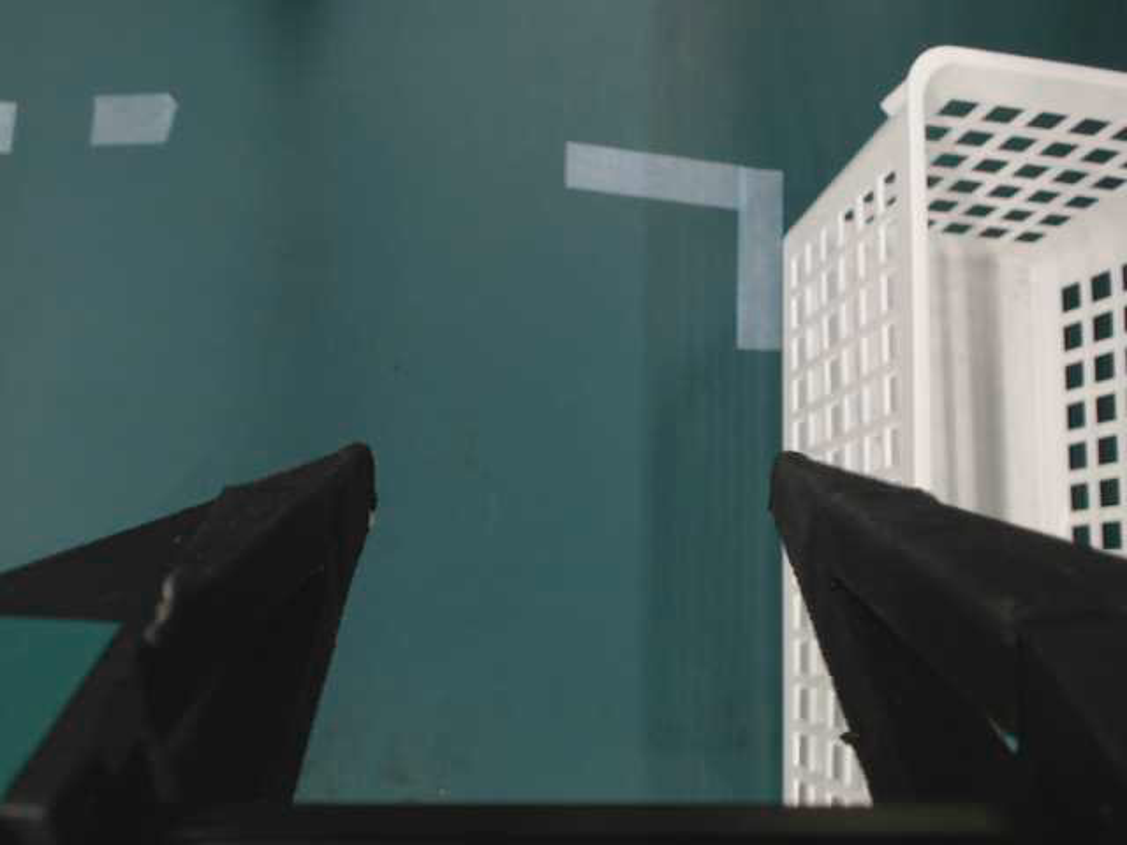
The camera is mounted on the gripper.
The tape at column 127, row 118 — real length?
~2.6 centimetres.

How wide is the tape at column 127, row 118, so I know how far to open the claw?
~1.8 centimetres.

